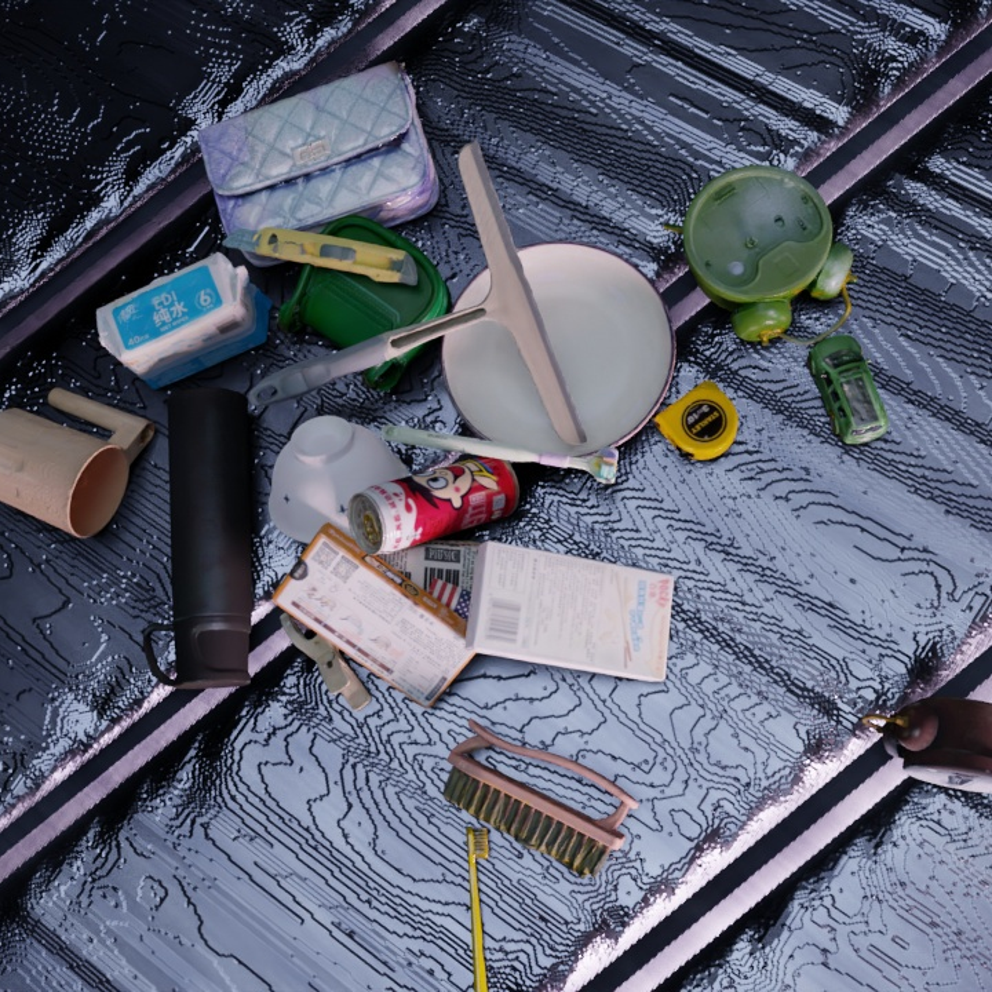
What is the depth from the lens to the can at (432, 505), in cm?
99.1
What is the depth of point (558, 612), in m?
0.960
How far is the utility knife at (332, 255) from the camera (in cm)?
105.0
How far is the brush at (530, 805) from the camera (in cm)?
95.6
